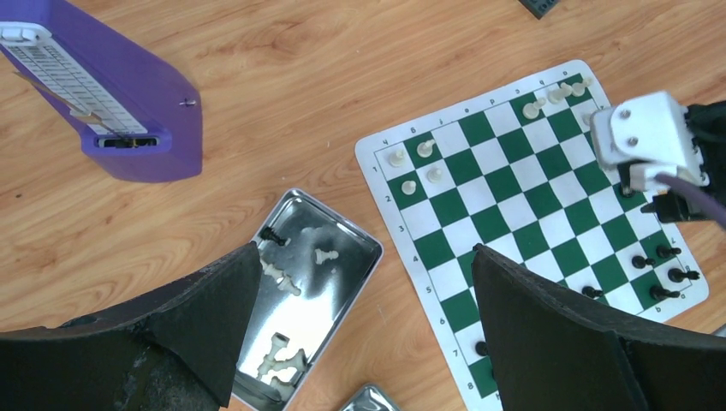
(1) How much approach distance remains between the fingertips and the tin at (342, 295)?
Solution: 9.8 centimetres.
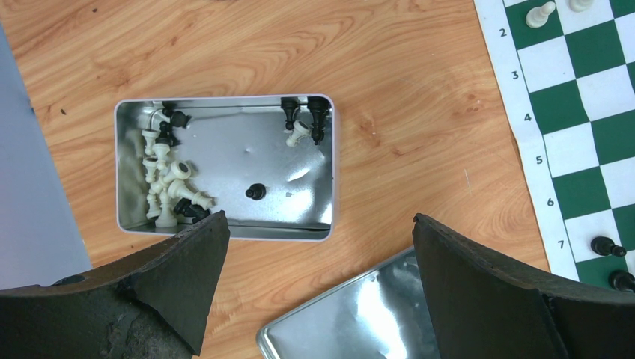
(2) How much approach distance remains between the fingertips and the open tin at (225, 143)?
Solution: 14.6 centimetres.
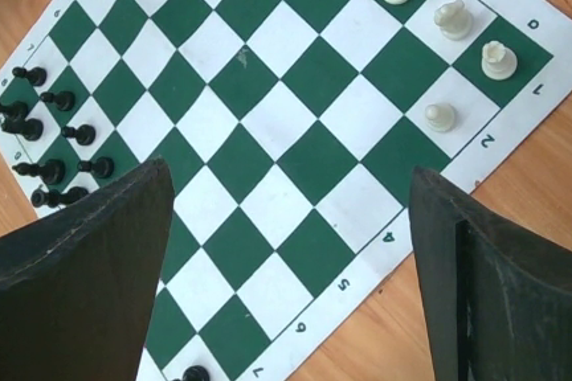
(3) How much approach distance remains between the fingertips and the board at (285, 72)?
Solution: 16.2 centimetres.
